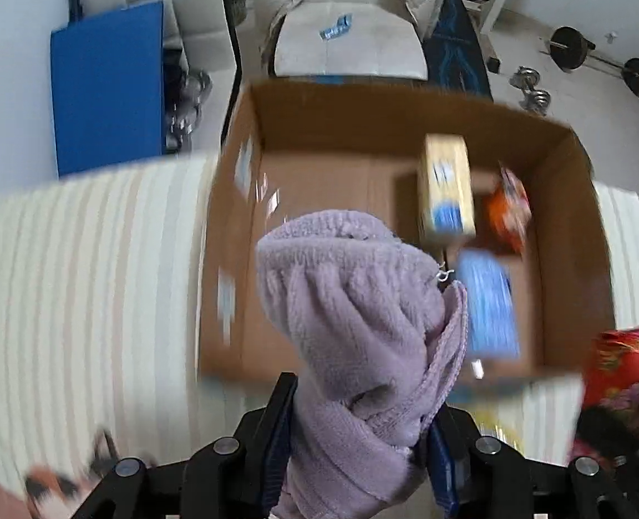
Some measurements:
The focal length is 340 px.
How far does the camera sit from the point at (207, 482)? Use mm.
60
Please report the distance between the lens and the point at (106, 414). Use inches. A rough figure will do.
12
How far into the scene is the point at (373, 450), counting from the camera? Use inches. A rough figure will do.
3
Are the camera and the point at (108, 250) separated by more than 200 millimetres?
Yes.
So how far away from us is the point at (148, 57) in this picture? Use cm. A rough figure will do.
60
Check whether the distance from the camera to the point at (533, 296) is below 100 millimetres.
No.
